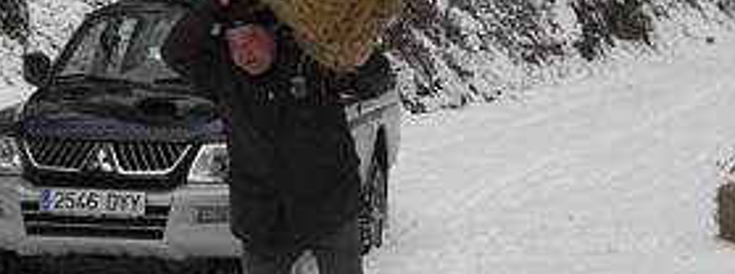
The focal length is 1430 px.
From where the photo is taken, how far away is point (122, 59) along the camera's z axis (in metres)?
8.40

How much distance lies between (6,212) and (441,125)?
10892 mm

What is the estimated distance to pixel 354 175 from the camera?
5.85m

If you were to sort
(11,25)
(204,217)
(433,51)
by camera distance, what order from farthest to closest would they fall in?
(433,51), (11,25), (204,217)

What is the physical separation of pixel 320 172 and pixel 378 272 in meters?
3.23

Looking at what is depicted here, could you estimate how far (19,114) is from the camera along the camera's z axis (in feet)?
25.2

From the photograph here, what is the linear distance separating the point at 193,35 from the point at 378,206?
13.1 ft

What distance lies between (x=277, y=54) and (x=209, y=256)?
190cm

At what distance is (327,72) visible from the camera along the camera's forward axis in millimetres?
5640

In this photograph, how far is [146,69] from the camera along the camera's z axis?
8.30 meters

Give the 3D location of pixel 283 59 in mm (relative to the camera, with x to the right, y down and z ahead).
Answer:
(-334, -307, 5629)

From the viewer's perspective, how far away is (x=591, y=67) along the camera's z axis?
25271mm

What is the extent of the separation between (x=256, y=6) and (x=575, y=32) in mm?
20527

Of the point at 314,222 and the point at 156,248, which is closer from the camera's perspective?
the point at 314,222

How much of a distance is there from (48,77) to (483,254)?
3.04 m

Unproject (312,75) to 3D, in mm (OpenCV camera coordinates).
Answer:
(-219, -244, 5620)

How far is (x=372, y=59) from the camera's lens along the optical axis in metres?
5.80

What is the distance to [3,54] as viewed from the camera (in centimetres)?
1359

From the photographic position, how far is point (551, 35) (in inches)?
976

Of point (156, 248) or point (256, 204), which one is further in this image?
point (156, 248)

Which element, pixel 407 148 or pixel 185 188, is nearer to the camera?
pixel 185 188

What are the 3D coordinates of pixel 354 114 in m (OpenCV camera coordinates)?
(-0.08, -0.14, 8.73)

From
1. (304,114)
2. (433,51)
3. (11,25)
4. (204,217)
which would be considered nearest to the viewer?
(304,114)
